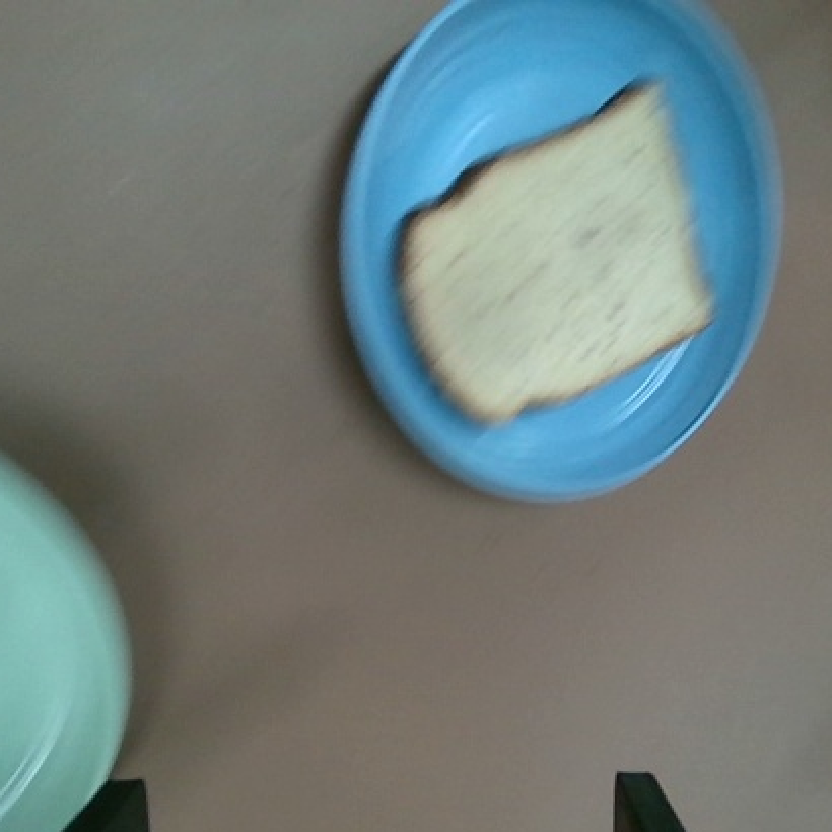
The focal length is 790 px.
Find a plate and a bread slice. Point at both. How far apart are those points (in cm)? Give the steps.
Plate: pixel (496, 76), depth ≈ 29.6 cm
Bread slice: pixel (548, 274), depth ≈ 30.1 cm
Difference in the image plane ≈ 7.7 cm
Depth difference = 30.1 − 29.6 = 0.5 cm
Total distance = √(difference in the image plane² + depth difference²) = √(7.7² + 0.5²) = 7.7 cm
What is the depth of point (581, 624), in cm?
38.6
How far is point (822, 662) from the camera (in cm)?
47.8
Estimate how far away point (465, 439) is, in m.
0.316
